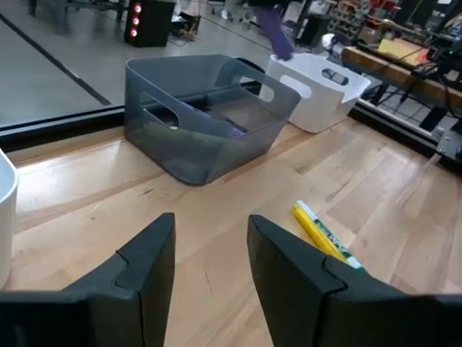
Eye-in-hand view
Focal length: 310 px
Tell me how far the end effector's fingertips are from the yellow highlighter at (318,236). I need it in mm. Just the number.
231
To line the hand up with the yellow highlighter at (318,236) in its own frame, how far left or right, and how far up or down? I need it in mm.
116 to the right; 105 down
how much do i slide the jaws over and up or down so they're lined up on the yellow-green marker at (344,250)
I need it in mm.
137 to the right; 112 down
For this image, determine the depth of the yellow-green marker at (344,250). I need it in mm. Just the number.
295
